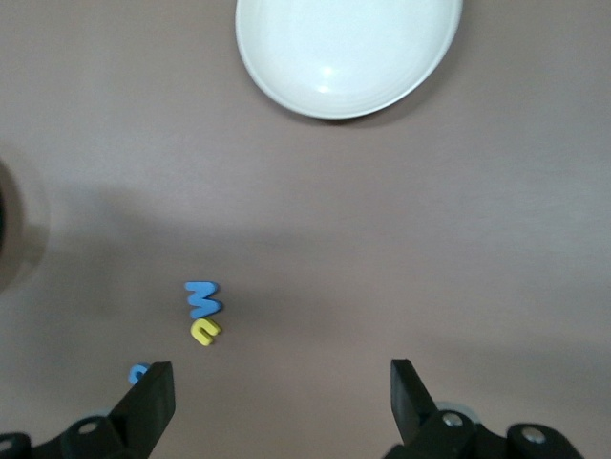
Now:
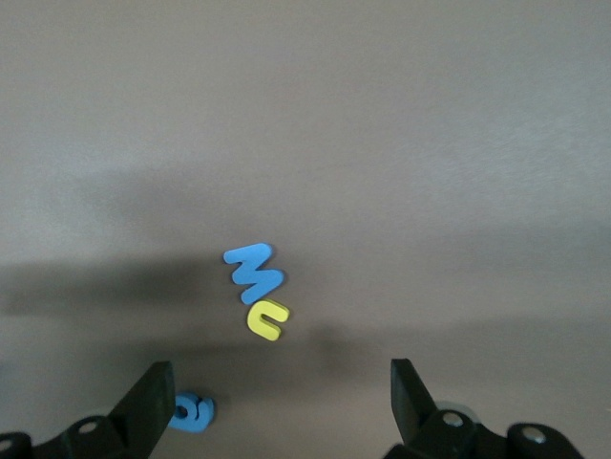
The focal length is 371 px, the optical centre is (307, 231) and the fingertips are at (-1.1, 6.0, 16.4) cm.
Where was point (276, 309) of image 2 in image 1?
[211, 326]
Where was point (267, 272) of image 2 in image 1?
[211, 301]
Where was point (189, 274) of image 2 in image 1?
[153, 290]
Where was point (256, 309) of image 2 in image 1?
[197, 323]
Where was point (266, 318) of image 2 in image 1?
[203, 330]
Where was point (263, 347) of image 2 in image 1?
[198, 348]
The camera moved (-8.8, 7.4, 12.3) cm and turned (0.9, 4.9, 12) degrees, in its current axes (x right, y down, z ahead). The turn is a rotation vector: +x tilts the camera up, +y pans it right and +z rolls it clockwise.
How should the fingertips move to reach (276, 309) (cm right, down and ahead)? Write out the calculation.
Same point in image 1: (211, 326)
Lens distortion: small
Without the rotation = (211, 326) rotated by (-0.9, -4.9, -12) degrees = (199, 356)
Disparity in x = 199 - 276 = -77 px
Pixels from centre = 199 - 307 = -108 px
Depth = (focal length * move right - pixels from centre * move ahead) / disparity = (371 * (-8.8) - (-108) * 12.3) / (-77) = (-3264.8 - (-1328.4)) / (-77) = -1936.4 / (-77) = 25.1 cm
Right of the camera = (x - centre x) * depth / focal length = (276 - 307) * 25.1 / 371 = -2.1 cm
Down from the camera = (y - centre y) * depth / focal length = (309 - 231) * 25.1 / 371 = 5.3 cm
Offset = (right, down, depth) - fingertips = (-2.1, 5.3, 25.1) - (-1.1, 6.0, 16.4) = (-1.0, -0.7, 8.7) cm
If I closed now, would that point be between the fingertips? no
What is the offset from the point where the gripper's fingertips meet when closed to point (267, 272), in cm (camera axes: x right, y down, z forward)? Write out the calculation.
Same point in image 1: (211, 301)
Lens distortion: small
Without the rotation = (211, 301) rotated by (-0.9, -4.9, -12) degrees = (194, 331)
Disparity in x = 194 - 267 = -73 px
Pixels from centre = 194 - 307 = -113 px
Depth = (focal length * move right - pixels from centre * move ahead) / disparity = (371 * (-8.8) - (-113) * 12.3) / (-73) = (-3264.8 - (-1389.9)) / (-73) = -1874.9 / (-73) = 25.7 cm
Right of the camera = (x - centre x) * depth / focal length = (267 - 307) * 25.7 / 371 = -2.8 cm
Down from the camera = (y - centre y) * depth / focal length = (272 - 231) * 25.7 / 371 = 2.8 cm
Offset = (right, down, depth) - fingertips = (-2.8, 2.8, 25.7) - (-1.1, 6.0, 16.4) = (-1.7, -3.2, 9.3) cm
If I closed now, would that point be between the fingertips? no
